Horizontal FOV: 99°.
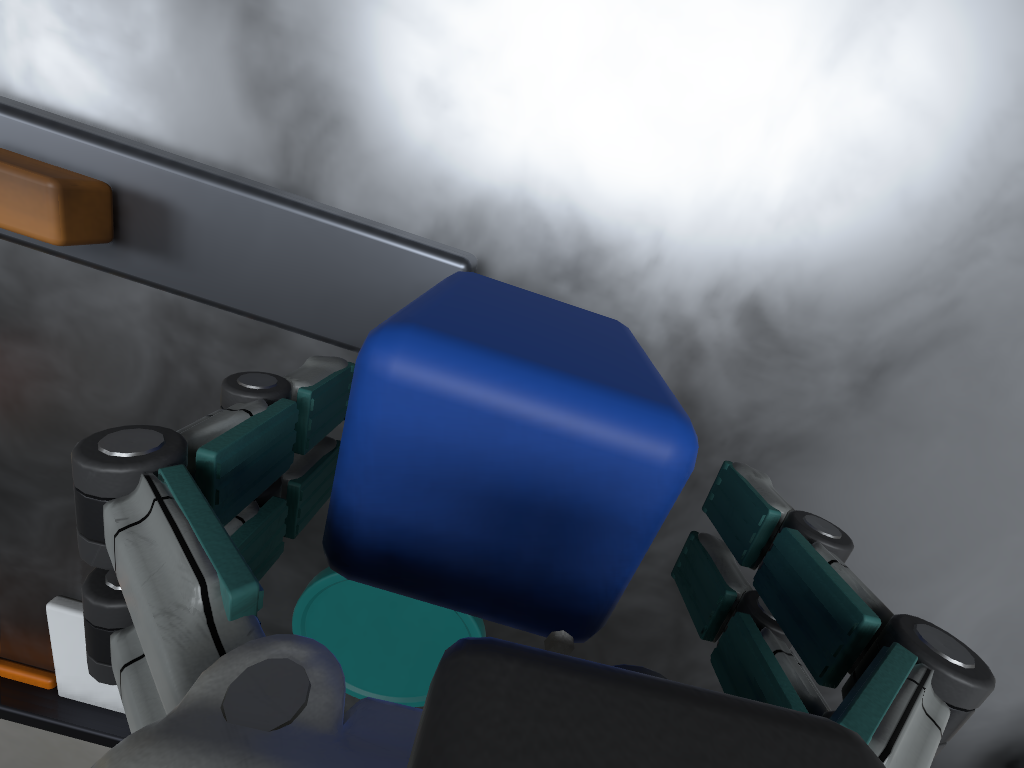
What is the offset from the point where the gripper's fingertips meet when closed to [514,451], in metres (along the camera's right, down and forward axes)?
(-0.004, -0.020, -0.077)

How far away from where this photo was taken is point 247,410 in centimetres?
9.4

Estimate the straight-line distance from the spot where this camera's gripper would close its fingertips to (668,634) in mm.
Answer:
192

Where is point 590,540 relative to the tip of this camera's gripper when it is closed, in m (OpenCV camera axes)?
(0.009, -0.004, -0.072)

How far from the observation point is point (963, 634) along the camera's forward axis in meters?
0.248

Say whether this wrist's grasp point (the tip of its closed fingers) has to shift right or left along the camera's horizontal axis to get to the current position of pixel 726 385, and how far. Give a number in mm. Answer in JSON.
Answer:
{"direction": "right", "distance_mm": 96}

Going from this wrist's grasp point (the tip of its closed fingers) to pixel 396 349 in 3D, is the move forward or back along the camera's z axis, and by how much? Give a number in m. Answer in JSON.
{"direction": "back", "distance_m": 0.080}

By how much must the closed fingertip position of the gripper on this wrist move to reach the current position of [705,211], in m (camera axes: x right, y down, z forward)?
(0.074, -0.100, 0.030)

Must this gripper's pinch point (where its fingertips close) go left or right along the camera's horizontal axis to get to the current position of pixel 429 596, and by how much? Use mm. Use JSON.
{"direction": "left", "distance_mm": 20}

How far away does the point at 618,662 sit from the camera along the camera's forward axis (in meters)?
0.276

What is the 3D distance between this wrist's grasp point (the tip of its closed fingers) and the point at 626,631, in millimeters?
182

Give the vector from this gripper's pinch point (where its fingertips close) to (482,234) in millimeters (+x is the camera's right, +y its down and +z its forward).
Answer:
(-16, -94, 40)

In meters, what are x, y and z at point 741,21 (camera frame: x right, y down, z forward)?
(0.080, -0.127, 0.153)

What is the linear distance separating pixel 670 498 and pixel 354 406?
0.054m

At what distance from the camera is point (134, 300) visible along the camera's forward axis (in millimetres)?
209

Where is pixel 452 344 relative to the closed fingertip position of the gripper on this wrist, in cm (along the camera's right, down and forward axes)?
(-1.3, -3.6, -7.8)

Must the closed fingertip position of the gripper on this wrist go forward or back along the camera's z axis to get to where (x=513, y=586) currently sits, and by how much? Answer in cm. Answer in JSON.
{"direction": "back", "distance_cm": 6.7}

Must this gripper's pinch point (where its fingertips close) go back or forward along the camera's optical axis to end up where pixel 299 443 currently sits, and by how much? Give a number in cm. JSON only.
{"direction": "back", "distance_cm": 3.1}

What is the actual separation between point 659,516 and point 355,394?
54 mm

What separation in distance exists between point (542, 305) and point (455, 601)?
0.071m
